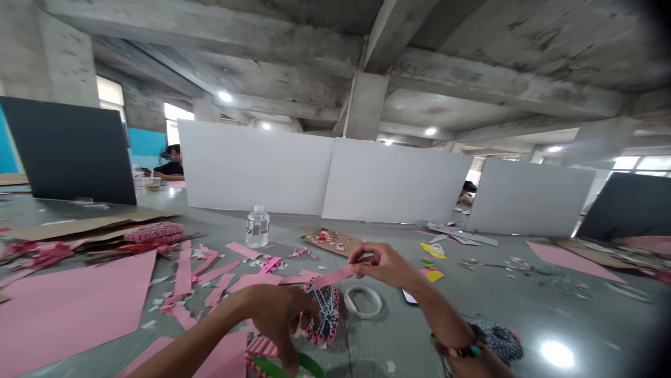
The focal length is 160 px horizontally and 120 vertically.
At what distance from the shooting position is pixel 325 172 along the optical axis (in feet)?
2.96

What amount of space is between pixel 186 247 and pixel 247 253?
9.09 inches

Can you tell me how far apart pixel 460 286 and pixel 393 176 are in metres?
0.66

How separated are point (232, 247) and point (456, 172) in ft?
4.06

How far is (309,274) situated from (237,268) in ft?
0.72

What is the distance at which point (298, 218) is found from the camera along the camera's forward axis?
0.98 meters

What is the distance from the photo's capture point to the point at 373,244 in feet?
0.95

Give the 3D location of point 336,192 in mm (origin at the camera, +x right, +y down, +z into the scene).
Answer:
(-12, 30, 941)

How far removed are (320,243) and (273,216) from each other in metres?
0.45

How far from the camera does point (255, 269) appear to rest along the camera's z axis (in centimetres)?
48.8

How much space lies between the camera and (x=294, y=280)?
45.7 cm

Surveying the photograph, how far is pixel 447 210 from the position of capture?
111.1 cm

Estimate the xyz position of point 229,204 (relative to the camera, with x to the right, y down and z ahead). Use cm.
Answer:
(-67.0, 13.4, 101.4)

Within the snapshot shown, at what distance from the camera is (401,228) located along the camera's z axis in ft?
3.22

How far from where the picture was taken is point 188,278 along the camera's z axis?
0.44m

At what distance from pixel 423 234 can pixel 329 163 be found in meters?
0.74

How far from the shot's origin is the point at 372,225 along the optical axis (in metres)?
1.00

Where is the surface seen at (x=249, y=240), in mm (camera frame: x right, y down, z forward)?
(-334, 258, 620)
